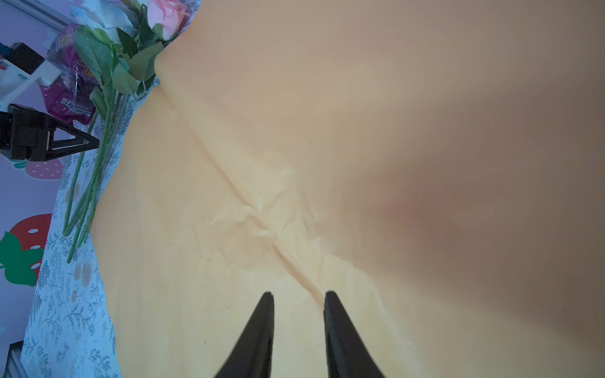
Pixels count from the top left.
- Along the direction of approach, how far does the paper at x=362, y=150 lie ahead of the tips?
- Around 9.8 centimeters forward.
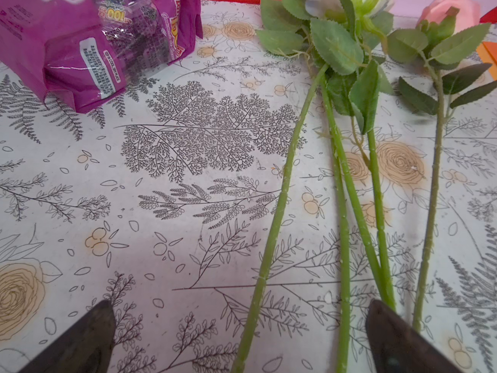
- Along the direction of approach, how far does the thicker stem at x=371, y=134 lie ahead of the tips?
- Around 12.9 centimeters forward.
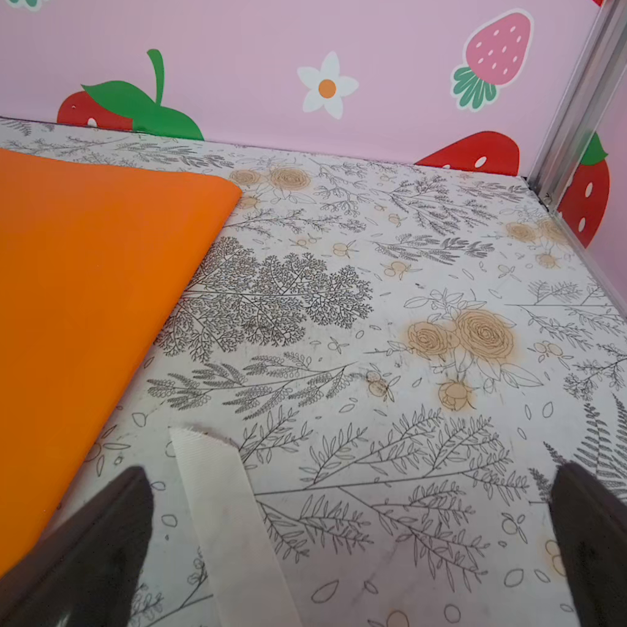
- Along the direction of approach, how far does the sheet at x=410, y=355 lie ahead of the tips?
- Around 14.0 centimeters forward.
